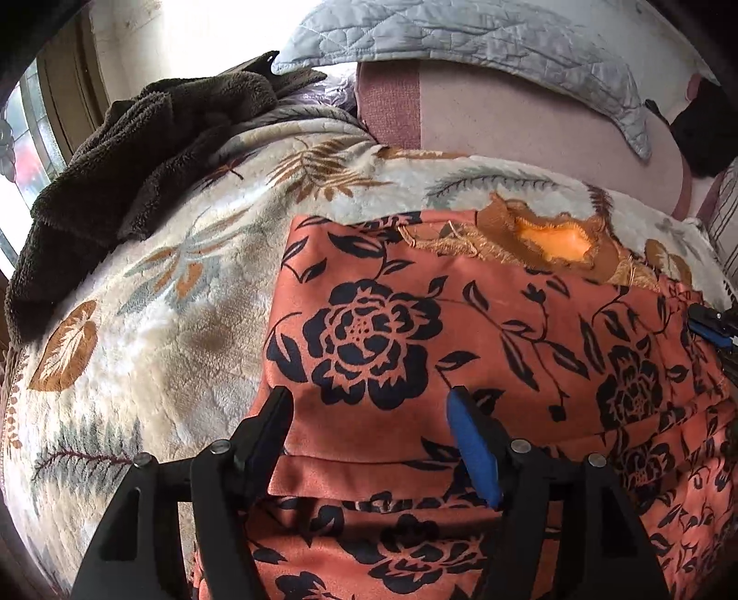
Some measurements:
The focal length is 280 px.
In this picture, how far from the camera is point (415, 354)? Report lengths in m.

0.135 metres

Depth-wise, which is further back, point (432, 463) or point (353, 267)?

Point (353, 267)

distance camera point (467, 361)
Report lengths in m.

0.135 metres

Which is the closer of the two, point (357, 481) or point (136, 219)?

Point (357, 481)

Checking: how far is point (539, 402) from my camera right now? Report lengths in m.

0.121 metres

